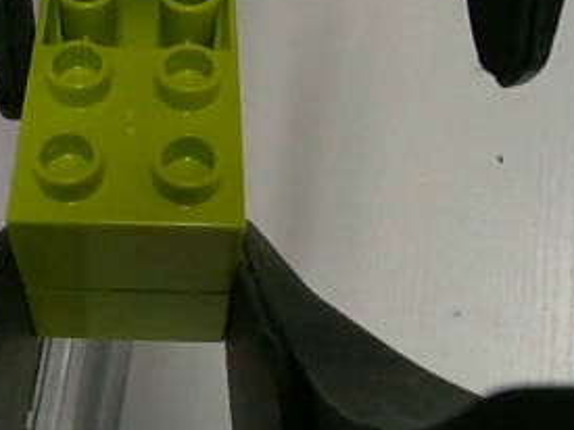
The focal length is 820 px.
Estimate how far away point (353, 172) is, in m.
0.358
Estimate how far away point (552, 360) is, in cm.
31.1
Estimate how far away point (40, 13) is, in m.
0.130
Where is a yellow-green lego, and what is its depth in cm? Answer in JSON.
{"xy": [124, 213], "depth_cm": 10.8}
